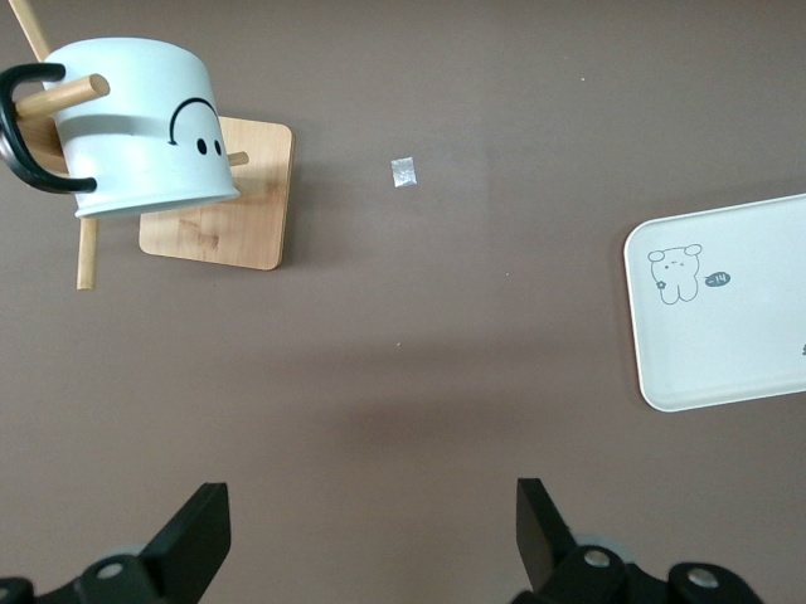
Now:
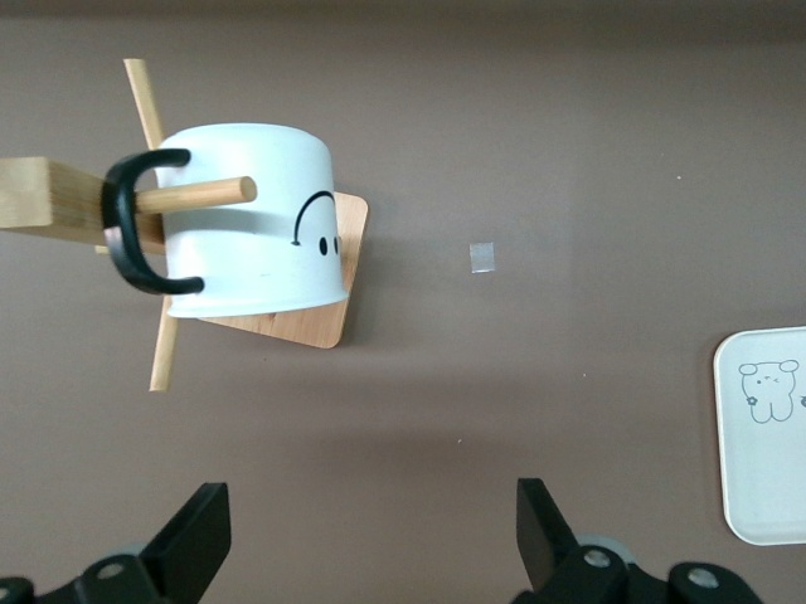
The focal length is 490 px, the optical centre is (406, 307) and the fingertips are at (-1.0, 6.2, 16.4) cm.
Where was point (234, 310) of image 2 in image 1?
[126, 202]
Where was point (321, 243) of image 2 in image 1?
[199, 143]
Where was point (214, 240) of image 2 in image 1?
[98, 144]
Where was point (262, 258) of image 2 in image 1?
[142, 156]
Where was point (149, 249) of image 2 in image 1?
[47, 160]
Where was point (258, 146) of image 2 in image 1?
[124, 57]
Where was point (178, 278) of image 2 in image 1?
[73, 178]
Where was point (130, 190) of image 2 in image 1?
[8, 99]
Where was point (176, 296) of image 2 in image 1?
[76, 195]
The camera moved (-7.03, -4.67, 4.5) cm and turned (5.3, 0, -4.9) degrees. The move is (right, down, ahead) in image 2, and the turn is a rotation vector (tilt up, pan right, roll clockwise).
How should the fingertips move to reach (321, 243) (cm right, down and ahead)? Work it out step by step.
Match in image 1: (199, 143)
Lens distortion: small
With the camera's turn undone = (199, 143) rotated by (-5.3, 0, 4.9) degrees = (217, 176)
Shift in x = 217 - 321 = -104 px
Pixels from centre = 217 - 406 = -189 px
Depth = (focal length * move right - pixels from centre * move ahead) / shift = (490 * (-7.03) - (-189) * 4.5) / (-104) = (-3444.7 - (-850.5)) / (-104) = -2594.2 / (-104) = 24.9 cm
Right of the camera = (x - centre x) * depth / focal length = (321 - 406) * 24.9 / 490 = -4.3 cm
Down from the camera = (y - centre y) * depth / focal length = (243 - 307) * 24.9 / 490 = -3.3 cm
Offset = (right, down, depth) - fingertips = (-4.3, -3.3, 24.9) - (-1.0, 6.2, 16.4) = (-3.3, -9.5, 8.5) cm
Between the fingers? no
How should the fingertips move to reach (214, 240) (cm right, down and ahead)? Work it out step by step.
Match in image 1: (98, 144)
Lens distortion: small
With the camera's turn undone = (98, 144) rotated by (-5.3, 0, 4.9) degrees = (119, 168)
Shift in x = 119 - 214 = -95 px
Pixels from centre = 119 - 406 = -287 px
Depth = (focal length * move right - pixels from centre * move ahead) / shift = (490 * (-7.03) - (-287) * 4.5) / (-95) = (-3444.7 - (-1291.5)) / (-95) = -2153.2 / (-95) = 22.7 cm
Right of the camera = (x - centre x) * depth / focal length = (214 - 406) * 22.7 / 490 = -8.9 cm
Down from the camera = (y - centre y) * depth / focal length = (240 - 307) * 22.7 / 490 = -3.1 cm
Offset = (right, down, depth) - fingertips = (-8.9, -3.1, 22.7) - (-1.0, 6.2, 16.4) = (-7.9, -9.3, 6.3) cm
Between the fingers? no
